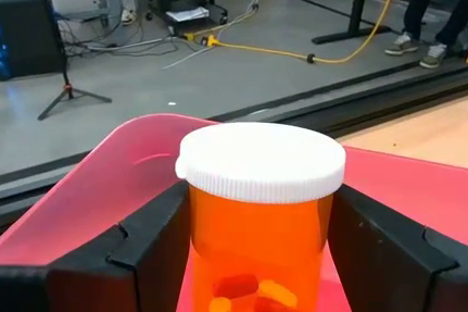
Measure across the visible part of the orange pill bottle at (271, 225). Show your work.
True size ≈ 3.5 cm
Endpoints: (192, 225), (327, 225)
Size in pixels = 327 − 192 = 135 px
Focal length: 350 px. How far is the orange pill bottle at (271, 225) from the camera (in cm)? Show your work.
Distance = focal length × true size ÷ size in pixels = 350 × 3.5 ÷ 135 = 9.1 cm
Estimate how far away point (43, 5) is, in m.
2.043
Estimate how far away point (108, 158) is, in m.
0.137
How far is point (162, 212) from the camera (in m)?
0.081
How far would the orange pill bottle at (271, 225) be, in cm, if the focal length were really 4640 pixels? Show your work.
Distance = focal length × true size ÷ size in pixels = 4640 × 3.5 ÷ 135 = 120.3 cm
